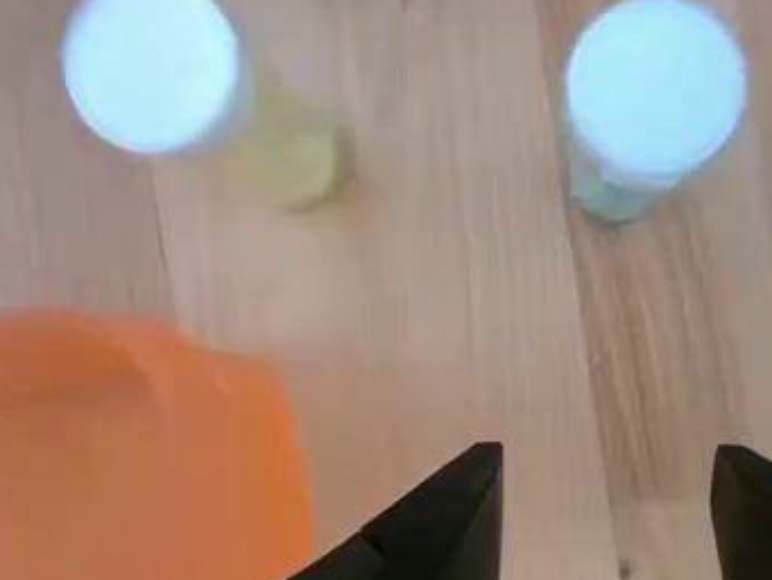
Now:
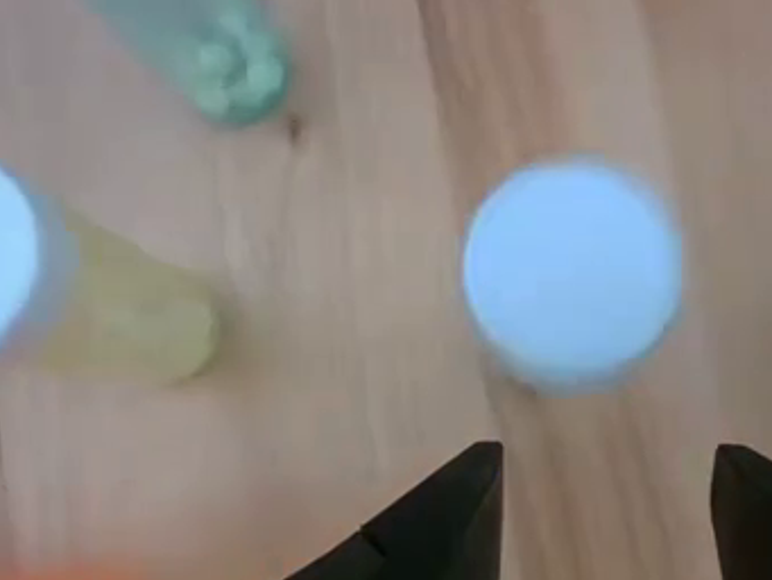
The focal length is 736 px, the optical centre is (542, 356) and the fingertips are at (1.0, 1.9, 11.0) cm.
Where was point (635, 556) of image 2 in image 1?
[688, 368]
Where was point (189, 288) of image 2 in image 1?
[314, 121]
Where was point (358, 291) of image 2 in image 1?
[458, 133]
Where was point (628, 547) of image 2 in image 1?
[683, 360]
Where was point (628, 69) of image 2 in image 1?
out of view
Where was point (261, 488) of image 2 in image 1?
[373, 306]
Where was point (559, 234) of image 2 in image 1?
[647, 57]
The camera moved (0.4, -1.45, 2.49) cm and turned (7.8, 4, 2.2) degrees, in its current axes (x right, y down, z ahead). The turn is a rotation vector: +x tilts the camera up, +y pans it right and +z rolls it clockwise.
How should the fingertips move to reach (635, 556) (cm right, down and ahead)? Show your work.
In image 1: (688, 368)
Lens distortion: small
Corrected for the turn = (688, 368) rotated by (-7.8, -4, -2.2) degrees = (639, 464)
Disparity in y = 464 - 556 = -92 px
Pixels from centre = 464 - 356 = 108 px
Depth = (focal length * move down - pixels from centre * move ahead) / disparity = (736 * (-1.45) - 108 * 2.49) / (-92) = (-1067.2 - 268.92) / (-92) = -1336.12 / (-92) = 14.5 cm
Right of the camera = (x - centre x) * depth / focal length = (635 - 542) * 14.5 / 736 = 1.8 cm
Down from the camera = (y - centre y) * depth / focal length = (556 - 356) * 14.5 / 736 = 3.9 cm
Offset = (right, down, depth) - fingertips = (1.8, 3.9, 14.5) - (1.0, 1.9, 11.0) = (0.8, 2.0, 3.5) cm
Would closing now pinch that exact spot? no
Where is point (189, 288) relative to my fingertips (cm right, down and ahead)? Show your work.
In image 1: (314, 121)
Lens distortion: small
Corrected for the turn = (314, 121) rotated by (-7.8, -4, -2.2) degrees = (258, 233)
Disparity in x = 258 - 189 = 69 px
Pixels from centre = 258 - 542 = -284 px
Depth = (focal length * move right - pixels from centre * move ahead) / disparity = (736 * 0.4 - (-284) * 2.49) / 69 = (294.4 - (-707.16)) / 69 = 1001.56 / 69 = 14.5 cm
Right of the camera = (x - centre x) * depth / focal length = (189 - 542) * 14.5 / 736 = -7.0 cm
Down from the camera = (y - centre y) * depth / focal length = (288 - 356) * 14.5 / 736 = -1.3 cm
Offset = (right, down, depth) - fingertips = (-7.0, -1.3, 14.5) - (1.0, 1.9, 11.0) = (-8.0, -3.2, 3.5) cm
Would closing now pinch that exact spot? no
